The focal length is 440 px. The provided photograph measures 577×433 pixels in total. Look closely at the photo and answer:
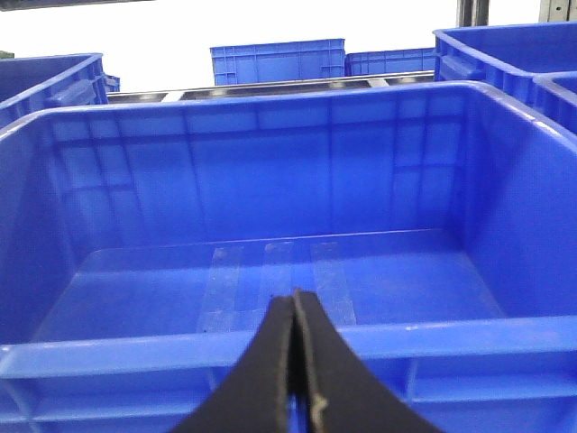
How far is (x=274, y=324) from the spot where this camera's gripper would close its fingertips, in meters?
0.02

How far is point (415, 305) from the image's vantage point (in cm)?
39.2

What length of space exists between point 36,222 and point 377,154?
325 millimetres

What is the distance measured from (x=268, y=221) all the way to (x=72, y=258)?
20.4 centimetres

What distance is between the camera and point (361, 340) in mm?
150

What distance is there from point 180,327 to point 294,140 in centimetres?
20.3

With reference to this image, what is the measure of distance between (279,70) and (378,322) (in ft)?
3.97

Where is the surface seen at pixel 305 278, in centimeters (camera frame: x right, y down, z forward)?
(1.9, 7.0, 43.3)

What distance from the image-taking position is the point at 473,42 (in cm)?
70.9

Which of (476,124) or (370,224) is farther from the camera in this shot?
(370,224)

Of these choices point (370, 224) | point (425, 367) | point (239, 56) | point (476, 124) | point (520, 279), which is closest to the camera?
point (425, 367)

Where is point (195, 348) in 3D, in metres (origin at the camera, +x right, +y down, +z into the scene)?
(-0.030, 0.048, 0.150)

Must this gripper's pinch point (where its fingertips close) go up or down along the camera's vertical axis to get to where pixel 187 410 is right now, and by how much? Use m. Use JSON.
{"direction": "down", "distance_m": 0.041}

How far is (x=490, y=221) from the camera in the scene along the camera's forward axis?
0.39 meters

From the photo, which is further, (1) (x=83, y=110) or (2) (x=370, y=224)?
(2) (x=370, y=224)

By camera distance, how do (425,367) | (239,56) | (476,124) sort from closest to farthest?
(425,367)
(476,124)
(239,56)

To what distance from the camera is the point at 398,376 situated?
15.7 cm

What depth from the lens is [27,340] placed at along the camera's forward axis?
37.5 cm

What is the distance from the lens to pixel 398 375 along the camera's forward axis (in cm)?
15.6

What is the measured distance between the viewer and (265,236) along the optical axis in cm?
49.0

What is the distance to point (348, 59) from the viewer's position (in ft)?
5.04

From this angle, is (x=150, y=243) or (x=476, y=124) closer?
(x=476, y=124)

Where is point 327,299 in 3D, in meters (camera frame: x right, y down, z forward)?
(0.038, 0.085, 0.406)

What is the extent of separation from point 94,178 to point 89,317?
0.14 meters

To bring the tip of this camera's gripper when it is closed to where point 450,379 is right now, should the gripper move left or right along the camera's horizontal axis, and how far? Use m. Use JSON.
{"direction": "right", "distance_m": 0.055}

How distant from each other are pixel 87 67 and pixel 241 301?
454 mm

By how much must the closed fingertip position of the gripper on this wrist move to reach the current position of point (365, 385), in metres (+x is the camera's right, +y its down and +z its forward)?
(0.010, -0.003, -0.044)
